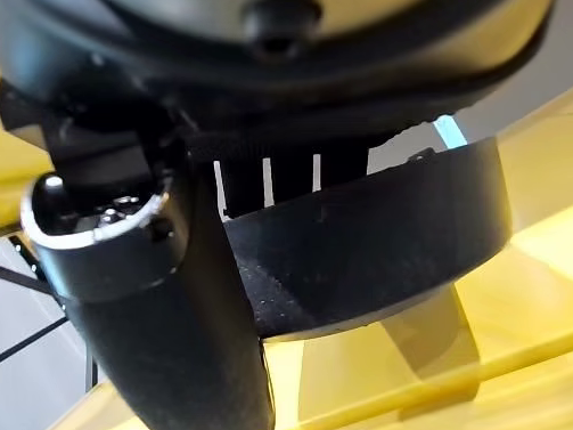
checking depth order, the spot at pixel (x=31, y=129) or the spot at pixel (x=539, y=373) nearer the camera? the spot at pixel (x=31, y=129)
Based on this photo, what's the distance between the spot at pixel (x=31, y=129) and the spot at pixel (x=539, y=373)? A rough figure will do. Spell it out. one hundred sixty-one millimetres
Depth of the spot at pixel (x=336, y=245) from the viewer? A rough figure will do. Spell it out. eighty-three millimetres
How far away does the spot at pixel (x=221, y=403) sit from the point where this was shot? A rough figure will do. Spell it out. seventy millimetres
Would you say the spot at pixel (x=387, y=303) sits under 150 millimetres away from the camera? yes
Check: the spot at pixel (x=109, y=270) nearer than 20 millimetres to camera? no
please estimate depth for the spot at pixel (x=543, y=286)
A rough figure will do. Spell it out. one hundred forty-nine millimetres
